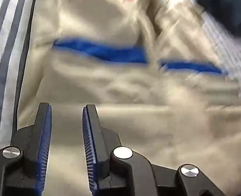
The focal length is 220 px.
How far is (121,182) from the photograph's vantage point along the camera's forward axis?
0.08m

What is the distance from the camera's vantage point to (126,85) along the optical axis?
251mm

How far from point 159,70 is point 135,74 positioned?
0.117ft

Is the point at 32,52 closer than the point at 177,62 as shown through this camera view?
Yes

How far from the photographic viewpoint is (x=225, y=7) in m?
0.48

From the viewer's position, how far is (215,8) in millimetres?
496

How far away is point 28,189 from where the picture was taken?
0.07m

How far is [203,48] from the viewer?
0.36 metres

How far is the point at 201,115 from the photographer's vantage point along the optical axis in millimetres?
259

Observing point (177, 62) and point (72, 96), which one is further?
point (177, 62)

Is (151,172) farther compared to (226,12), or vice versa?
(226,12)

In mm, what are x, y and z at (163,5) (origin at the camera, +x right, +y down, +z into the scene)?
(79, -152, 350)

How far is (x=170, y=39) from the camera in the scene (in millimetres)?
319

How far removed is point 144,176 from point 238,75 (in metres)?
0.40

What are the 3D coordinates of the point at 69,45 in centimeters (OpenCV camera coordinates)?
(-5.8, -5.9, 23.8)

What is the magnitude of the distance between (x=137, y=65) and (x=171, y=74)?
0.154 feet

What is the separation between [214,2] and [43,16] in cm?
43.4
